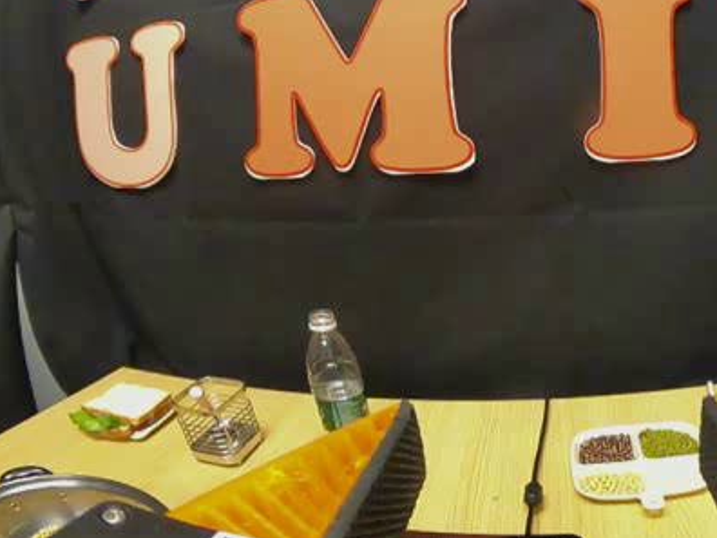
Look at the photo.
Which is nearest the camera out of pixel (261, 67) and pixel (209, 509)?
pixel (209, 509)
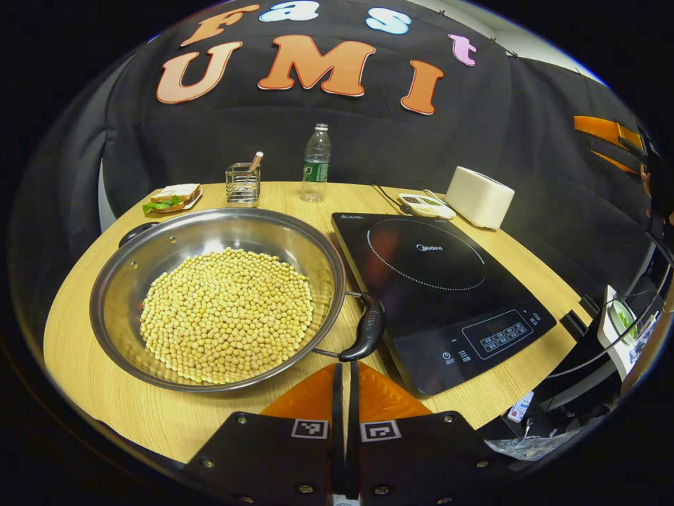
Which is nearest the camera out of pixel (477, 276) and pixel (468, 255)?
pixel (477, 276)
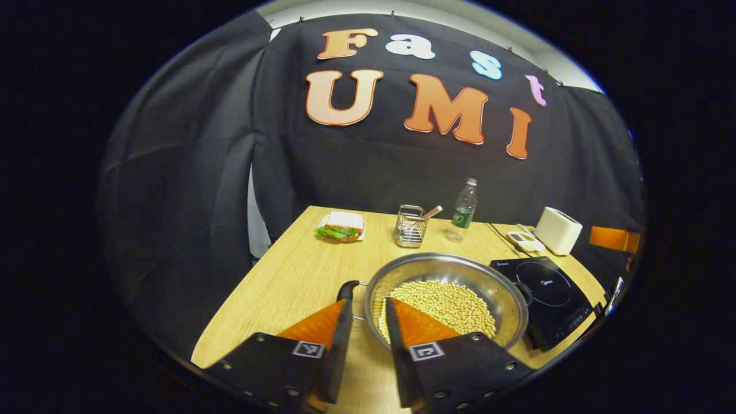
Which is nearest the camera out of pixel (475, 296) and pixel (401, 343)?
pixel (401, 343)
